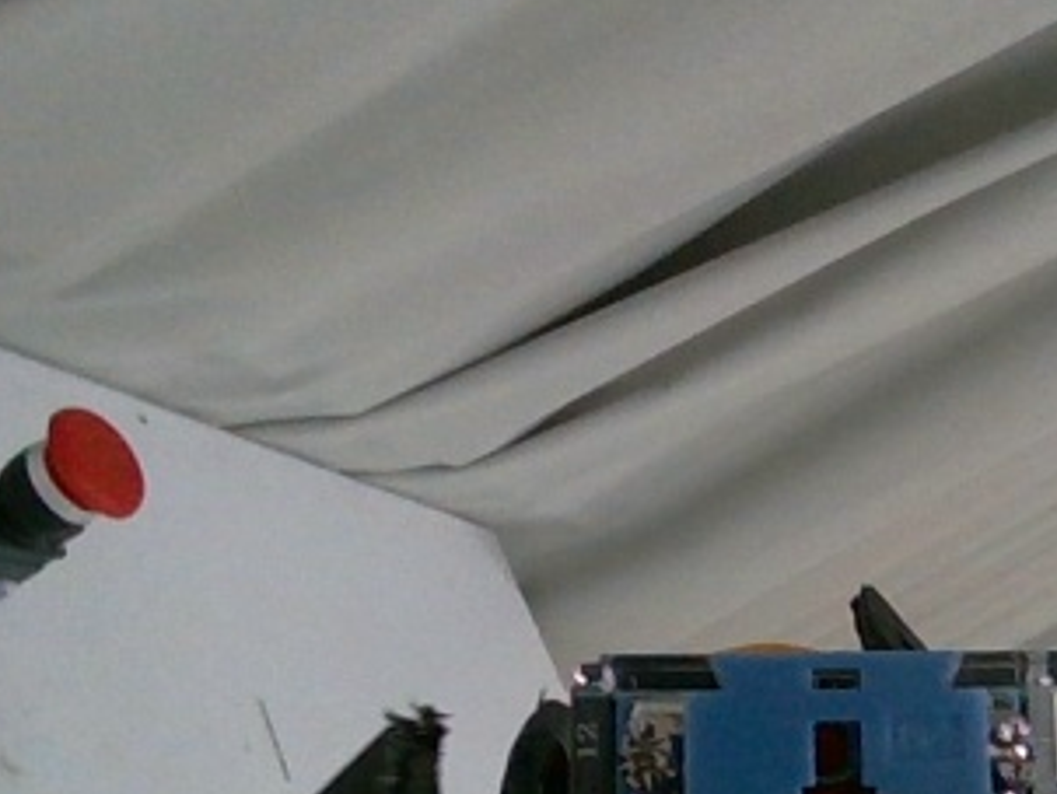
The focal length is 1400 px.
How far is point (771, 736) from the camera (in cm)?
9.8
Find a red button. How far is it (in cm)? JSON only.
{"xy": [92, 463], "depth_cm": 41.8}
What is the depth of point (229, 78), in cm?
42.4
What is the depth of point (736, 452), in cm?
92.9
